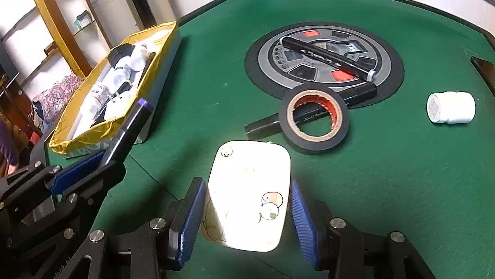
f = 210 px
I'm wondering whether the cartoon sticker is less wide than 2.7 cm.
no
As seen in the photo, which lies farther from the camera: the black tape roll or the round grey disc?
the round grey disc
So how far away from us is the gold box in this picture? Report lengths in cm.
approximately 21.4 cm
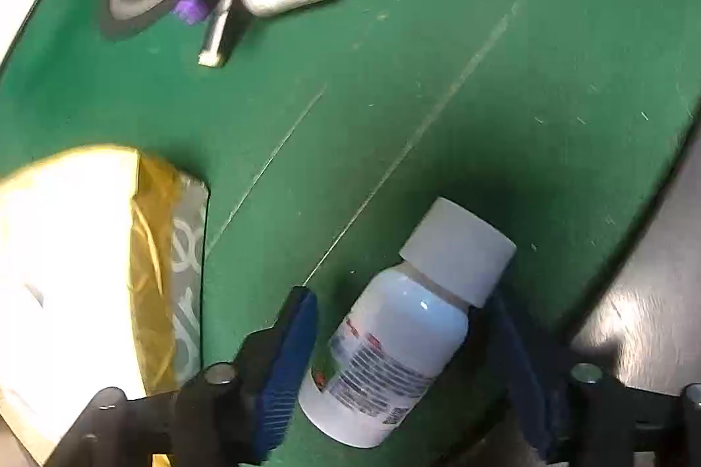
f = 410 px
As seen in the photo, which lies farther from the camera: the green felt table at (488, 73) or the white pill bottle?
the green felt table
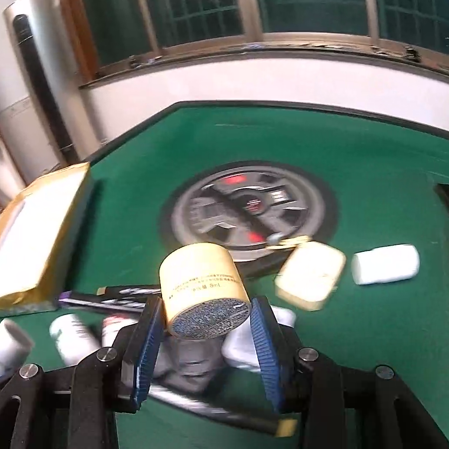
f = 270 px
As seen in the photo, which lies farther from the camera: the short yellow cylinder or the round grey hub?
the round grey hub
